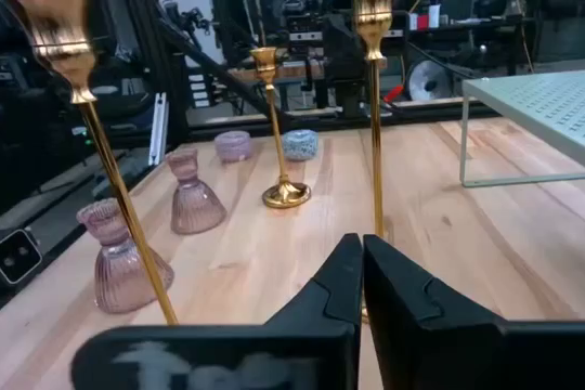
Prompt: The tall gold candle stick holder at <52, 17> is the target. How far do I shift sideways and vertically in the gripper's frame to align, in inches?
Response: Shift 4.9 inches to the left and 2.9 inches up.

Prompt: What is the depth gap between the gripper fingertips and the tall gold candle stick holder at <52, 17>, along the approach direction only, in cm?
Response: 6.1 centimetres in the pointing direction.

